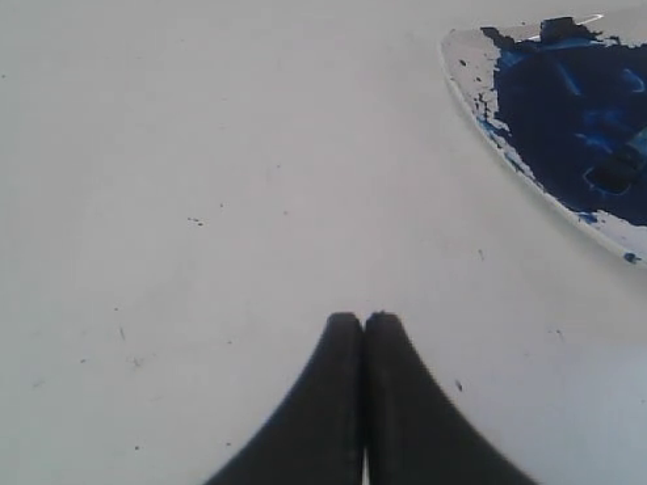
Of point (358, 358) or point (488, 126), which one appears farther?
point (488, 126)

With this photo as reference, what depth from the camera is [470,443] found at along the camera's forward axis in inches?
3.06

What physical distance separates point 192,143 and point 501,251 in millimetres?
177

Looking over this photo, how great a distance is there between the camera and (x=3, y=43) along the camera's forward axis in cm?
41.1

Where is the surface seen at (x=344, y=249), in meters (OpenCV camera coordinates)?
(0.010, 0.003, 0.315)

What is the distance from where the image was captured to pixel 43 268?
295 millimetres

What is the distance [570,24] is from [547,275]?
238mm

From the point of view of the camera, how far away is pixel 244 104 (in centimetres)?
38.8

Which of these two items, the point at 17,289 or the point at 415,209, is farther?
the point at 415,209

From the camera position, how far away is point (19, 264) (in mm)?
296

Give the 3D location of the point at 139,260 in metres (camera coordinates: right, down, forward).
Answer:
(-0.083, 0.008, 0.301)

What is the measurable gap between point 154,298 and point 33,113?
15.3 centimetres

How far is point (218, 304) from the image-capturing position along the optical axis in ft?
0.94

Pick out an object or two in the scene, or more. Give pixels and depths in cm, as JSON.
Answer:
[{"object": "flat off-white table", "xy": [134, 165], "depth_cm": 34.5}]

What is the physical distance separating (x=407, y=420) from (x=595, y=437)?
20.8 centimetres

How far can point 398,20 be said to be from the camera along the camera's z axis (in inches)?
18.63

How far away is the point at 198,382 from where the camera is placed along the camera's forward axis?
0.26 meters

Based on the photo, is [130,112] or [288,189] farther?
[130,112]
